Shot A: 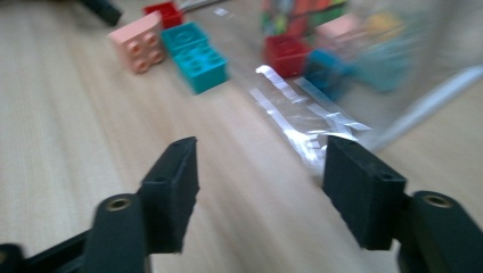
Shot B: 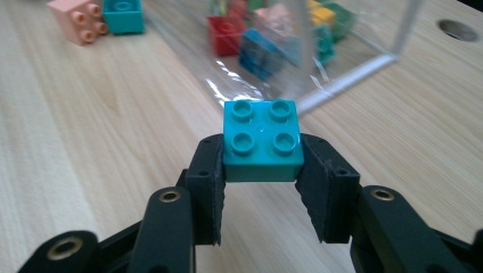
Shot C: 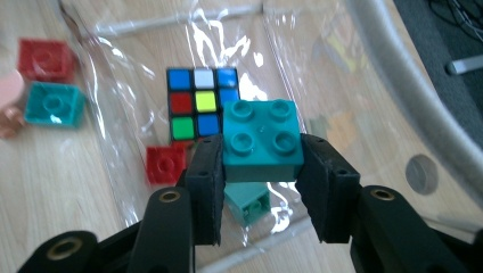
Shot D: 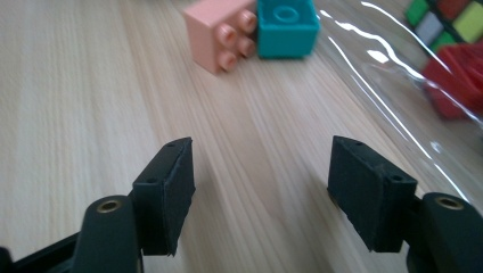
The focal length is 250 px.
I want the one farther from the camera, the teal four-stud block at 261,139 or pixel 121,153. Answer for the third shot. pixel 121,153
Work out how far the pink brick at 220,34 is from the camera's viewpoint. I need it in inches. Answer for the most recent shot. 4.7 inches
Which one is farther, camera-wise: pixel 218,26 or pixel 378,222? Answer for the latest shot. pixel 218,26
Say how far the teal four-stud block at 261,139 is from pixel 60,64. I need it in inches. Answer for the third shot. 7.7 inches
